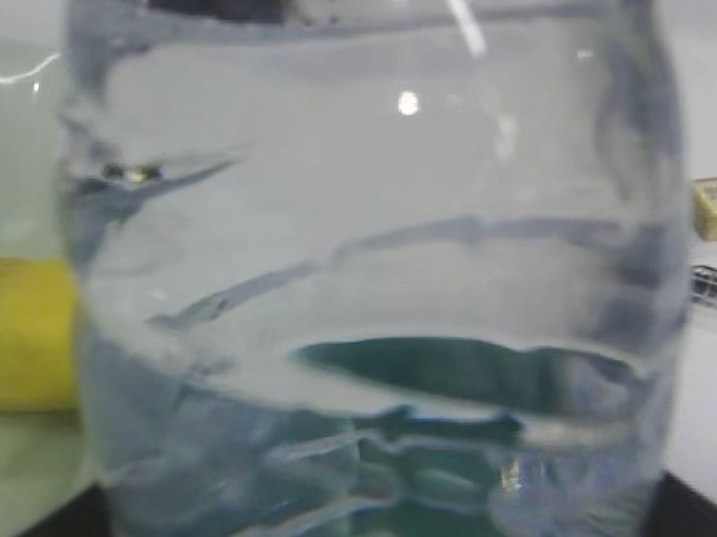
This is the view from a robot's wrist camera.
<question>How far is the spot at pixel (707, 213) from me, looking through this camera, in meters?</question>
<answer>about 0.236 m</answer>
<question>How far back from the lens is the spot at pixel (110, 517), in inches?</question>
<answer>about 3.0 in</answer>
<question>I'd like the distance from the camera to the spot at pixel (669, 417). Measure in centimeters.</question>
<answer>about 19.1 cm</answer>
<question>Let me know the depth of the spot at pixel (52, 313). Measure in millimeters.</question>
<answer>about 167 mm</answer>
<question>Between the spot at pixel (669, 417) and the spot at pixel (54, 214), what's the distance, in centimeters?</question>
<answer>about 20.6 cm</answer>
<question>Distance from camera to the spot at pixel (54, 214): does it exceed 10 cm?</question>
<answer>yep</answer>
